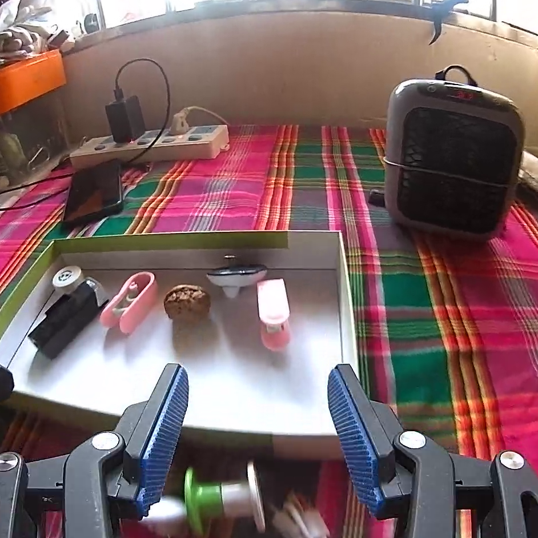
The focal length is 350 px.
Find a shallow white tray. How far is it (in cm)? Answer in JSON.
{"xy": [346, 301], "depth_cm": 20.1}
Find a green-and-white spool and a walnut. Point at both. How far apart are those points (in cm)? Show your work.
Green-and-white spool: pixel (223, 498), depth ≈ 12.8 cm
Walnut: pixel (187, 301), depth ≈ 21.9 cm
Gap across the image ≈ 8.4 cm
Depth gap = 21.9 - 12.8 = 9.1 cm
Total distance = √(gap across the image² + depth gap²) = √(8.4² + 9.1²) = 12.4 cm
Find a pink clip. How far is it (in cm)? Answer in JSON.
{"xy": [129, 301], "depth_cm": 23.9}
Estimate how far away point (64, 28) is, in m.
0.452
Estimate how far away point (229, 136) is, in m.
0.512
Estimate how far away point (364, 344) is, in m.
0.210
